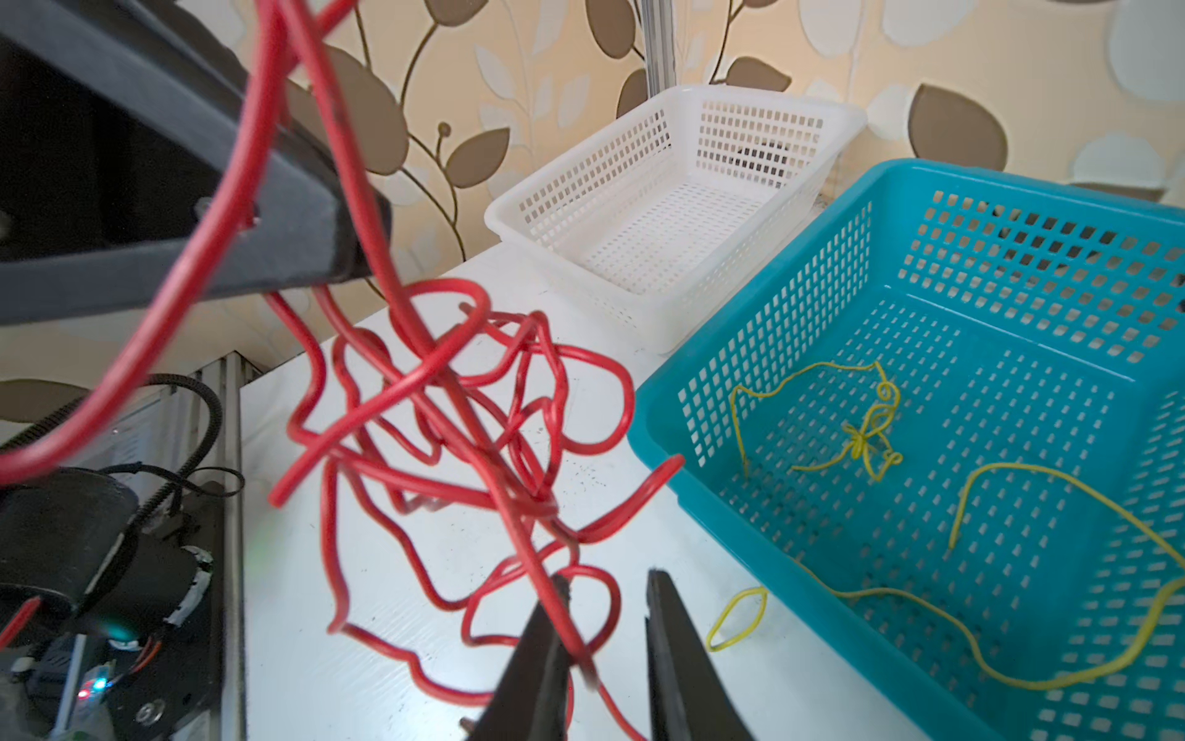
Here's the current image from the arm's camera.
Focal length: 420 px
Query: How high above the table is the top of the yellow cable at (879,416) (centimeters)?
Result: 2.0
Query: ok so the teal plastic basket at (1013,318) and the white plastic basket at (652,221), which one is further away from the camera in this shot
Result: white plastic basket
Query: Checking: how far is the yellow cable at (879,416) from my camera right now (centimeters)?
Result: 32.6
